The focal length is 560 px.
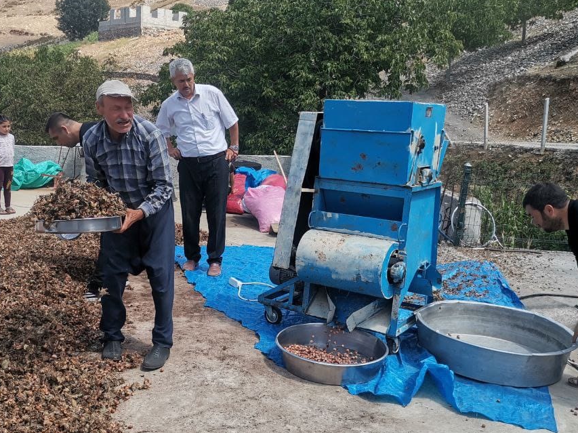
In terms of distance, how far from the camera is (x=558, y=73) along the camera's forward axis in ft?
71.4

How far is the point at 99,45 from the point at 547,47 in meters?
29.0

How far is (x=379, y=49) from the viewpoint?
467 inches

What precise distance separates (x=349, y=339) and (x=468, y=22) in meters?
30.5

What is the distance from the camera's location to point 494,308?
4.43 meters

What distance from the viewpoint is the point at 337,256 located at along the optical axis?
3805mm

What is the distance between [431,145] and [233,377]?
2207mm

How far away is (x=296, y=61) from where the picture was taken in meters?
11.9

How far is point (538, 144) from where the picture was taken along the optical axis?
17.2 meters

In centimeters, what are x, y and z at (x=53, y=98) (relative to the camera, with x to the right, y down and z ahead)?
(-609, -304, 1396)

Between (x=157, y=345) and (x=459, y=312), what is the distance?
234 centimetres

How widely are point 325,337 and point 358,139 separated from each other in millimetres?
1441

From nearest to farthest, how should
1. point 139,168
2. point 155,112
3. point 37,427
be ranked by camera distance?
point 37,427, point 139,168, point 155,112

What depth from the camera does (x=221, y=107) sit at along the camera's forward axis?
534 cm

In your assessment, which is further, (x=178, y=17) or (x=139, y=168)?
(x=178, y=17)

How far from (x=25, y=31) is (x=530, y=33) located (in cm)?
4704

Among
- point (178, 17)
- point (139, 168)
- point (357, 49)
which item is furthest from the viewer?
point (178, 17)

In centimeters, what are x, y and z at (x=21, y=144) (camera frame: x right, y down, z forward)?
(-646, -173, 1300)

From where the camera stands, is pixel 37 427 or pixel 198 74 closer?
pixel 37 427

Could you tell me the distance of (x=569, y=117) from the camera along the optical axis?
20.2 meters

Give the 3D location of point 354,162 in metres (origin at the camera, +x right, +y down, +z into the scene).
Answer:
(0.45, -0.38, 3.98)

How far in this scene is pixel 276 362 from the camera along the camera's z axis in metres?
3.81

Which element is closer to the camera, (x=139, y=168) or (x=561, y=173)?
(x=139, y=168)
